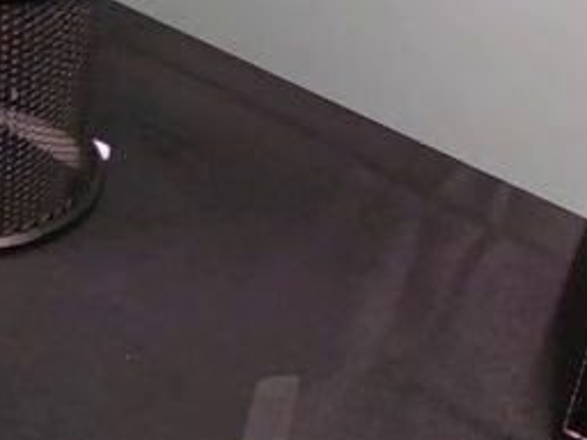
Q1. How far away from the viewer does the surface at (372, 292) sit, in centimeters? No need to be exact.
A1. 34 centimeters

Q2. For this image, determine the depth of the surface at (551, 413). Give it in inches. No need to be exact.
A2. 12 inches

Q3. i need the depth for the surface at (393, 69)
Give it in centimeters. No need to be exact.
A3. 76 centimeters

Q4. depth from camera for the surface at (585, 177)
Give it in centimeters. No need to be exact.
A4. 73 centimeters

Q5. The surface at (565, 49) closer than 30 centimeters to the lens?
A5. no

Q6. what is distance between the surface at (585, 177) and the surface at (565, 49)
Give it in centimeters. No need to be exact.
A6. 11 centimeters

